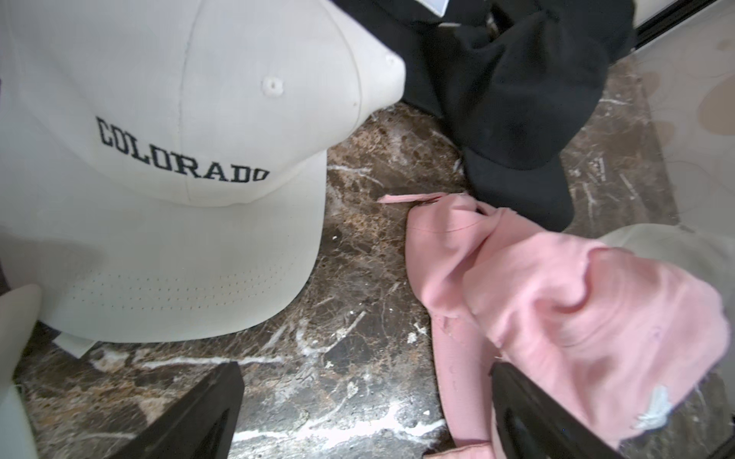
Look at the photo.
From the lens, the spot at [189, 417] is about 6.8 cm away.
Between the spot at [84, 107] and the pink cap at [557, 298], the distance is 26.5 cm.
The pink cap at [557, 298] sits 15.4 cm from the camera.
